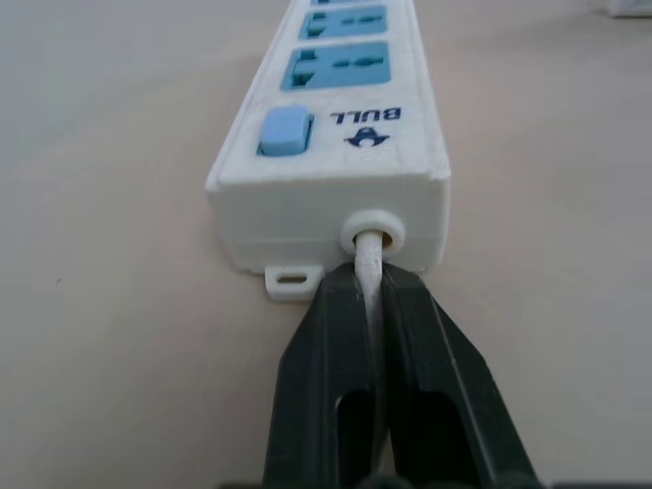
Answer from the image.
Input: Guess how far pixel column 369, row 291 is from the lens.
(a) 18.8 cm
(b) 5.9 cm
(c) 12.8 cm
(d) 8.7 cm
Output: d
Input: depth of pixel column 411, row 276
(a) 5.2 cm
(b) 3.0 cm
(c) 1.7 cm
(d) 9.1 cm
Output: d
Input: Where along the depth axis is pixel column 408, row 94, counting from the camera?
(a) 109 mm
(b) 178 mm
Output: a
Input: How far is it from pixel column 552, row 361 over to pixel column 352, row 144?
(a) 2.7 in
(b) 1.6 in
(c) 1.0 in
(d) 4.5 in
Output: a
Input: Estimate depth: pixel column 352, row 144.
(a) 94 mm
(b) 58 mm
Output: a
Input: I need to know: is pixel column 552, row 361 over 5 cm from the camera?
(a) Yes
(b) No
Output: a
